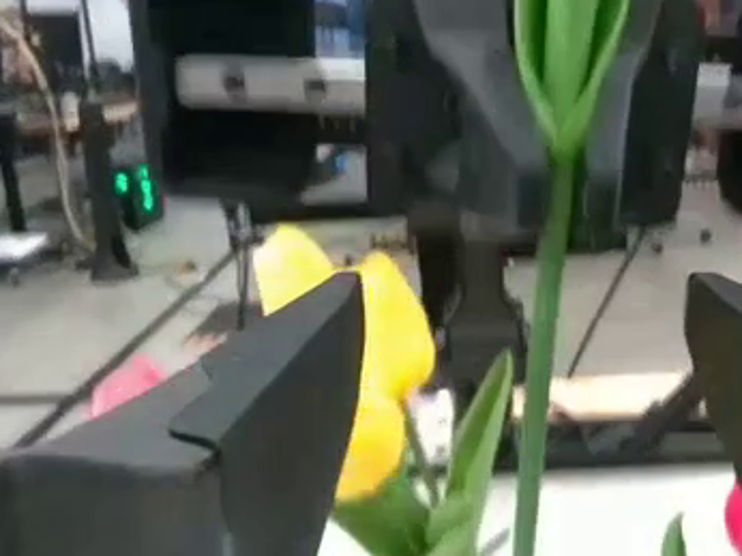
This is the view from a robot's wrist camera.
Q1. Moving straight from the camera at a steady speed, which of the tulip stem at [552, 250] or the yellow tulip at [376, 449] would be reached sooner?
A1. the tulip stem

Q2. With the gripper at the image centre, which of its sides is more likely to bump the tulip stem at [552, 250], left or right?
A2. right

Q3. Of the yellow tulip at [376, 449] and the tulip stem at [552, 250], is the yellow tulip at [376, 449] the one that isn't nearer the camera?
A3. yes

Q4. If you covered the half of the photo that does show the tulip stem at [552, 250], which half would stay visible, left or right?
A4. left

